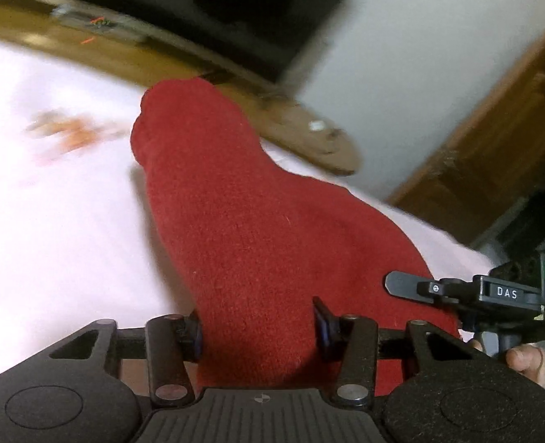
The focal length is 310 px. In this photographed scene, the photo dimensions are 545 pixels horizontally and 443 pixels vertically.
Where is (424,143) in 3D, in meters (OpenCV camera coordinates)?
(0.770, -0.399, 1.412)

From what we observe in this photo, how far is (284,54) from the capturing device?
0.776 meters

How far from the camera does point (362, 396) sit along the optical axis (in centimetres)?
6.0

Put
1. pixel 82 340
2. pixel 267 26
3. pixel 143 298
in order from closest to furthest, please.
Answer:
pixel 82 340, pixel 143 298, pixel 267 26

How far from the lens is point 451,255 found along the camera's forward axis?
2.840 feet

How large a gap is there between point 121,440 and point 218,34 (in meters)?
0.856

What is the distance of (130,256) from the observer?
0.239m

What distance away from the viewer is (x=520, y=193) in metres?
1.575

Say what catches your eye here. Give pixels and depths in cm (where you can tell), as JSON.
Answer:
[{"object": "red knitted garment", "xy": [245, 228]}, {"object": "white flowered bedsheet", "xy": [27, 224], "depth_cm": 18.8}, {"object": "wooden TV bench", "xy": [163, 55], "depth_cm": 74.1}, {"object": "wooden door", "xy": [509, 142], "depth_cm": 126.9}]

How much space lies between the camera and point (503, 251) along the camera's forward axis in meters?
2.815

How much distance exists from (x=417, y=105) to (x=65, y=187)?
1412 millimetres

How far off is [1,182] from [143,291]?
16.2cm

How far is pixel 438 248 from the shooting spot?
813mm

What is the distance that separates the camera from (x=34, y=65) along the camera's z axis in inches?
11.35

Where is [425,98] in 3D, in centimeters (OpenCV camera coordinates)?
(70.2, -56.3, 122.0)

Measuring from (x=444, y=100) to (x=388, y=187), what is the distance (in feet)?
1.863

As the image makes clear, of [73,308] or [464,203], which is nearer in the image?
[73,308]

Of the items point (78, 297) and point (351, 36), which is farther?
point (351, 36)
